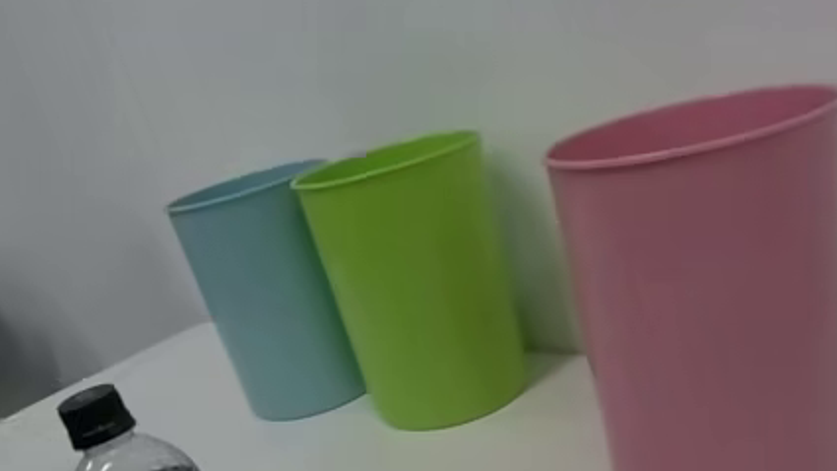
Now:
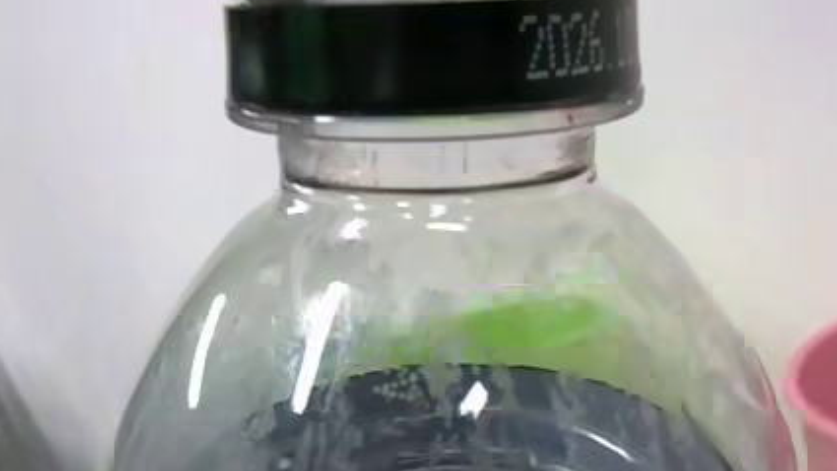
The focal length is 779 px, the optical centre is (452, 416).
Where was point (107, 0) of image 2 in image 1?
out of view
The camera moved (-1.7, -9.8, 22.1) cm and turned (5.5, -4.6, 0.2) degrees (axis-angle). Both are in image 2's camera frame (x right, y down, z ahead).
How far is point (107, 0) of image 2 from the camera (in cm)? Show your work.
Same point in image 1: out of view, so can't triangulate
Depth by eye: about 75.4 cm
